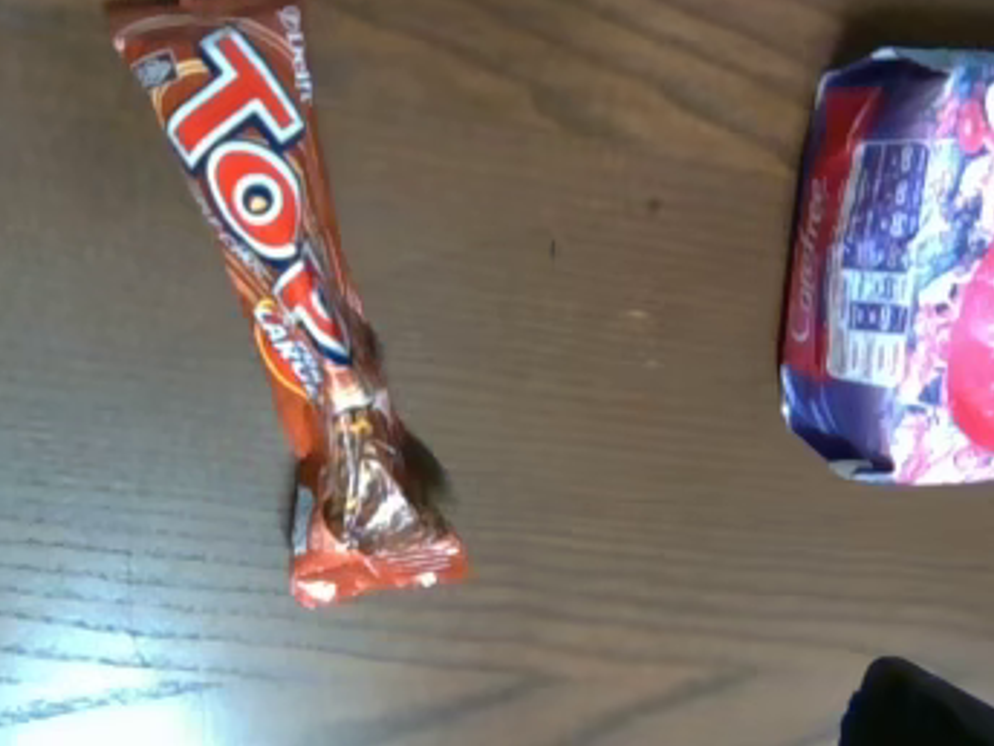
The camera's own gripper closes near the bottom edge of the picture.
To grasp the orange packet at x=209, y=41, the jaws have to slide left.
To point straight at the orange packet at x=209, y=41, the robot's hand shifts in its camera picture up.
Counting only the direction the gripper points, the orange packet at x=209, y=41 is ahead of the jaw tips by 176 mm.
